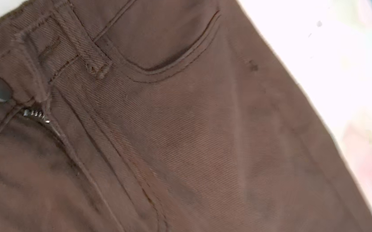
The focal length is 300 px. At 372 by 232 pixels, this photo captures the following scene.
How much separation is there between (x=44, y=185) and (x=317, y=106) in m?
0.321

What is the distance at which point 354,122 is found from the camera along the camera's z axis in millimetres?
438

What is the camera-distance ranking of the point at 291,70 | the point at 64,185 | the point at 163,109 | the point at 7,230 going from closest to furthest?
1. the point at 7,230
2. the point at 64,185
3. the point at 163,109
4. the point at 291,70

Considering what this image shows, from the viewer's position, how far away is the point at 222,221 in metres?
0.279

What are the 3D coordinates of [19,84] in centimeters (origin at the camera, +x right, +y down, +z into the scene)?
(-11.0, -1.9, 17.9)

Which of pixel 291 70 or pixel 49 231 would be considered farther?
pixel 291 70

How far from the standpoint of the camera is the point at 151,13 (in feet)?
0.823

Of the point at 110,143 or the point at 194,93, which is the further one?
the point at 194,93

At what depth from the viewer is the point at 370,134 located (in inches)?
18.11

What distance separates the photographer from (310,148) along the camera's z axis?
37.4 centimetres

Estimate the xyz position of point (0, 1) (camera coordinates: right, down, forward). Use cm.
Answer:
(-12.7, -7.3, 17.9)

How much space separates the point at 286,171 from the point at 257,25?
147 millimetres

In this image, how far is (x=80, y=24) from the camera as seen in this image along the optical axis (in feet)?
0.683

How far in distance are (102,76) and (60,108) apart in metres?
0.040

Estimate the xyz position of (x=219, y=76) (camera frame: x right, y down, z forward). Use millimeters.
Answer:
(29, -36, 295)

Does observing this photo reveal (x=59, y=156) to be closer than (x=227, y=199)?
Yes

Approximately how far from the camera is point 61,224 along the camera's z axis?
192 millimetres

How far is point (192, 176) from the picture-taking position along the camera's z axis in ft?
0.867

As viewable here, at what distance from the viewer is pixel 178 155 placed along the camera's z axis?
10.10 inches

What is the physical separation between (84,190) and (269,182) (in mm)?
193

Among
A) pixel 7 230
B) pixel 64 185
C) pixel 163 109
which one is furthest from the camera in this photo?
pixel 163 109

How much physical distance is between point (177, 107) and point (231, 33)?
0.102 metres

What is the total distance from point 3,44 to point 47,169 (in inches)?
3.27
